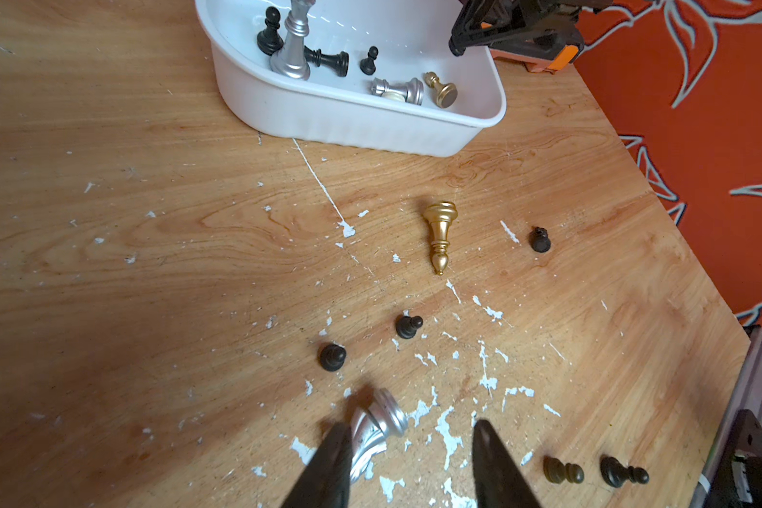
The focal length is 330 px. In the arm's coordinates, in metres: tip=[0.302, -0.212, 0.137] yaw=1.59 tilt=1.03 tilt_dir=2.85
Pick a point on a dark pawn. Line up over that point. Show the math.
Dark pawn: at (267, 38)
Where the gripper would land: (317, 436)
Error right in the image ≈ -0.079 m
Error up in the image ≈ 0.272 m
Image right, in the arm's axes = (cos(yaw), sin(yaw)) = (cos(1.59), sin(1.59)) = (-0.019, 1.000)
Image up, in the arm's axes = (-sin(yaw), cos(yaw)) = (-1.000, -0.019)
Move = error right · image right + error up · image up = -0.079 · (-0.019, 1.000) + 0.272 · (-1.000, -0.019) = (-0.270, -0.084) m
Goal = tip + move = (0.302, -0.212) + (-0.270, -0.084) = (0.032, -0.296) m
Distance to move = √((-0.270)² + (-0.084)²) = 0.283 m
Lined up to begin with (within 0.02 m)? 0.283 ≥ 0.02, so no
